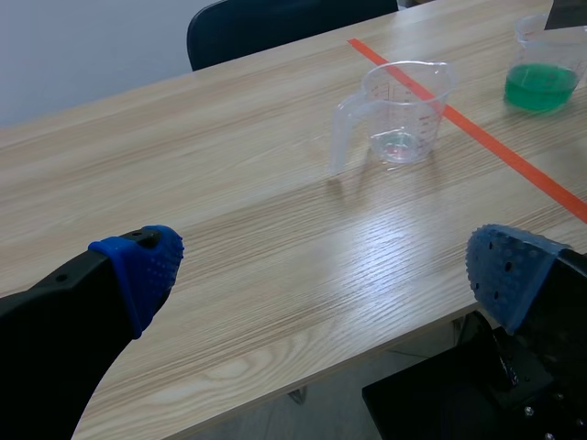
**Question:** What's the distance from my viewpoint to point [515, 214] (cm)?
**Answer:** roughly 34.7 cm

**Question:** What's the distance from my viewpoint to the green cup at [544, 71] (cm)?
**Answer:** roughly 41.3 cm

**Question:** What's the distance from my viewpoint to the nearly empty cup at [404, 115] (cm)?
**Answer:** roughly 36.4 cm

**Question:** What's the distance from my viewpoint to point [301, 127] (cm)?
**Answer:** roughly 49.3 cm

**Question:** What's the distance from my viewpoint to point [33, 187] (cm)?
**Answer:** roughly 48.3 cm

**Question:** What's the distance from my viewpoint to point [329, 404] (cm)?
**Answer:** roughly 93.3 cm

